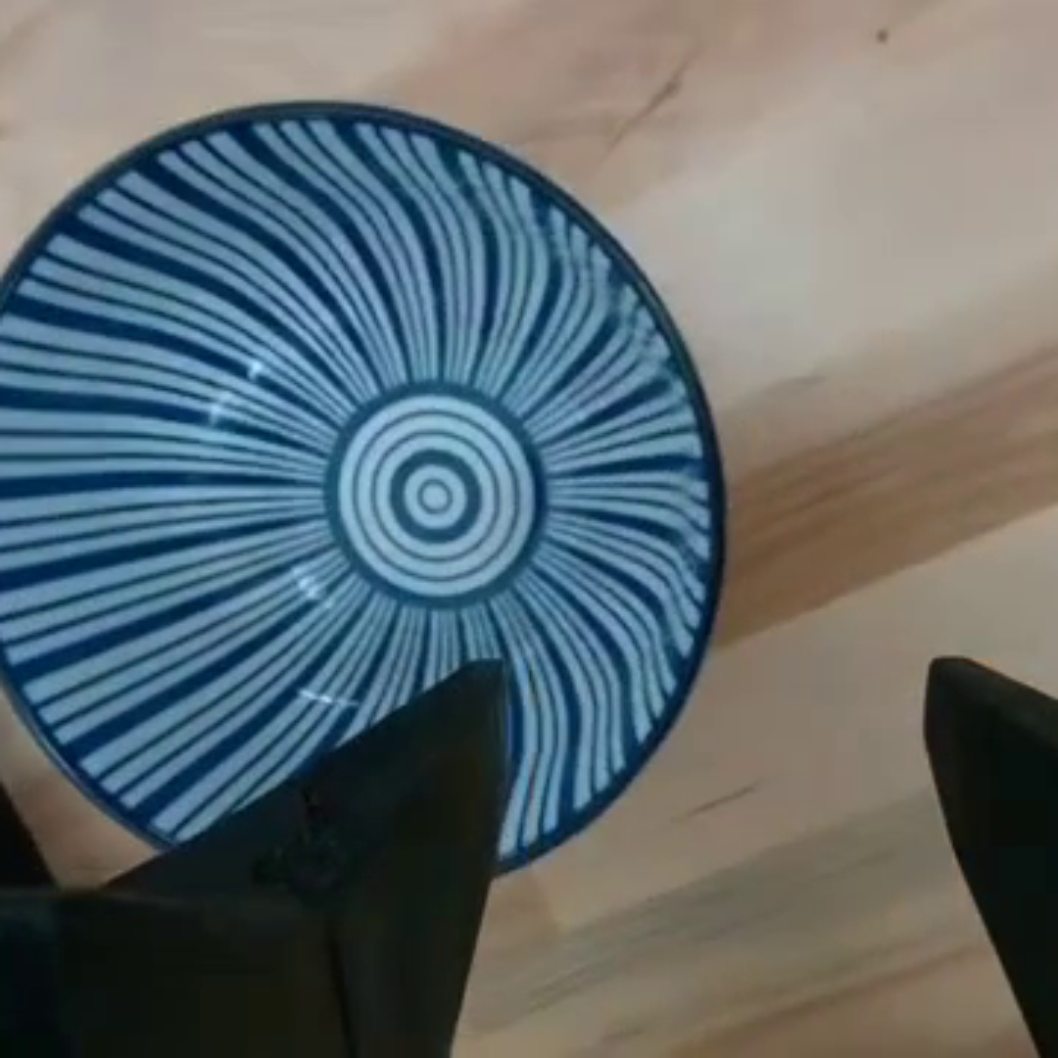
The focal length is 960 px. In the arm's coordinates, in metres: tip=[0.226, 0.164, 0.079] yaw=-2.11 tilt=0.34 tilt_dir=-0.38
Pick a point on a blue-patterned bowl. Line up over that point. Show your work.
Blue-patterned bowl: at (336, 483)
Spot straight below the gripper: (707, 619)
Offset right in the image ≈ -0.072 m
Offset up in the image ≈ 0.029 m
Image right, in the arm's axes = (cos(yaw), sin(yaw)) = (cos(-2.11), sin(-2.11)) = (-0.513, -0.858)
Image up, in the arm's axes = (-sin(yaw), cos(yaw)) = (0.858, -0.513)
Move = offset right × image right + offset up × image up = -0.072 × (-0.513, -0.858) + 0.029 × (0.858, -0.513) = (0.062, 0.047) m
Goal = tip + move = (0.226, 0.164) + (0.062, 0.047) = (0.288, 0.211) m
Length of the move = √(0.062² + 0.047²) = 0.078 m
Already lined up (within 0.02 m)? 0.078 ≥ 0.02, so no
